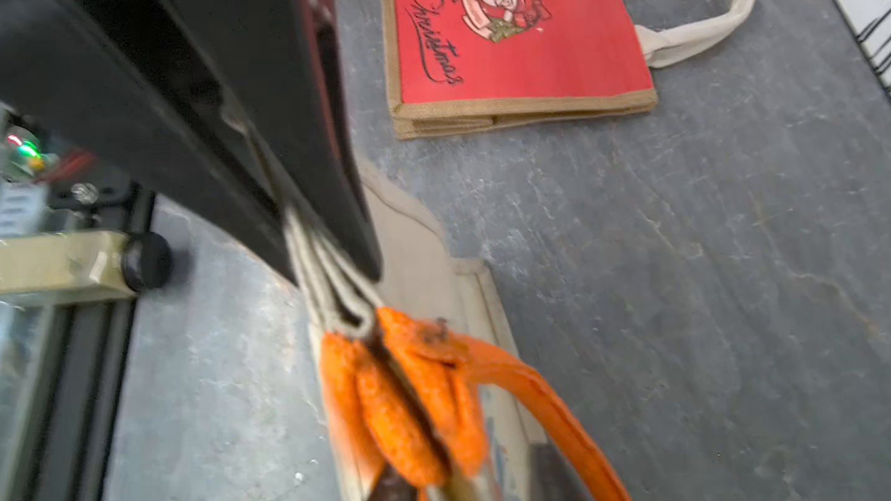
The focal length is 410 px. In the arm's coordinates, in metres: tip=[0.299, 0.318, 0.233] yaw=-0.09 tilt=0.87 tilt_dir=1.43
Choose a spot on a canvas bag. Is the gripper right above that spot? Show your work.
Canvas bag: at (512, 37)
Going straight down, the gripper lands at: (477, 466)
Offset right in the picture ≈ 0.043 m
Offset up in the picture ≈ 0.328 m
Picture right, in the arm's axes = (cos(yaw), sin(yaw)) = (cos(-0.09), sin(-0.09)) = (0.996, -0.090)
Picture up, in the arm's axes = (-sin(yaw), cos(yaw)) = (0.090, 0.996)
Move = offset right × picture right + offset up × picture up = 0.043 × (0.996, -0.090) + 0.328 × (0.090, 0.996) = (0.072, 0.323) m
Goal = tip + move = (0.299, 0.318) + (0.072, 0.323) = (0.371, 0.641) m
Distance to move = √(0.072² + 0.323²) = 0.331 m
Lined up (within 0.02 m)? 0.331 ≥ 0.02, so no
